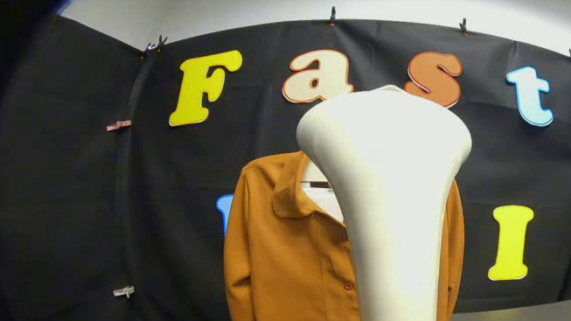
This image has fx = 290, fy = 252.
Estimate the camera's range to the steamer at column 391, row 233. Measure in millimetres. 99 millimetres
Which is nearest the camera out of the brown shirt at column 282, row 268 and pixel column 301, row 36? The brown shirt at column 282, row 268
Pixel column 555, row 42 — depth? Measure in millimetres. 767 millimetres
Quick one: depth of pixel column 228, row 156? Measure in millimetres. 949 millimetres
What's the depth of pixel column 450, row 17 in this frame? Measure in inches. 35.4 inches
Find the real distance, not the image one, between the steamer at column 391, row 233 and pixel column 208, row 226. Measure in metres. 0.897 metres
